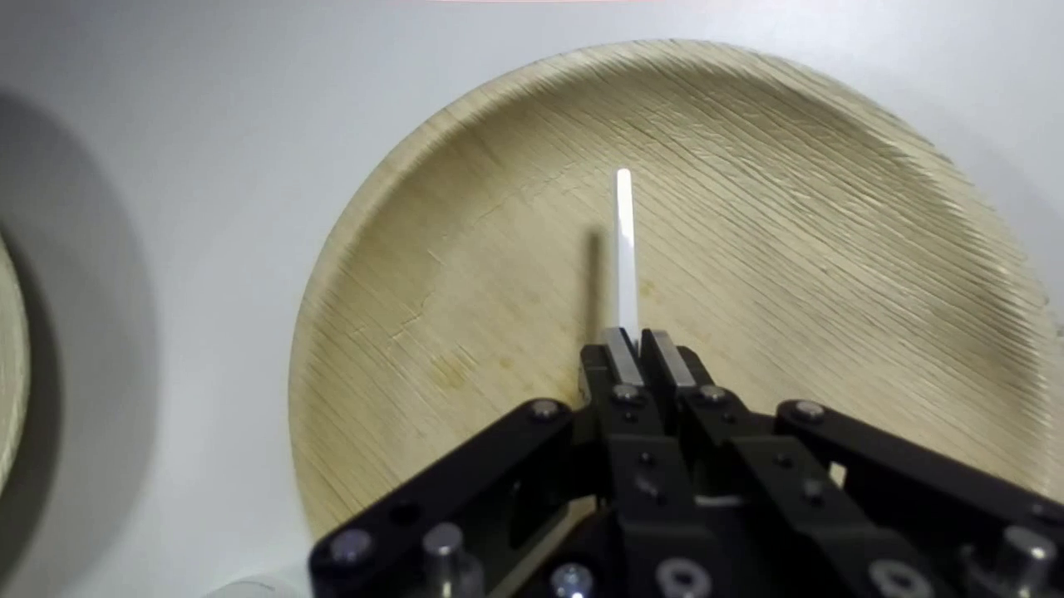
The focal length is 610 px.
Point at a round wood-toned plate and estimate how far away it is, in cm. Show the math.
Location: (836, 276)
Edge pixels: (305, 296), (1022, 259)
Span in pixels = √((1022 - 305)² + (296 - 259)²) = 718 px
Physical span ≈ 22.7 cm
Depth = focal length × physical span / span in pixels = 610 × 22.7 / 718 = 19.3 cm
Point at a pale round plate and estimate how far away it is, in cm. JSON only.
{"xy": [12, 310], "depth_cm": 23.9}
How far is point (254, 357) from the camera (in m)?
0.246
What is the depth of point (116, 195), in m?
0.256
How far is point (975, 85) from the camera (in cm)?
21.3
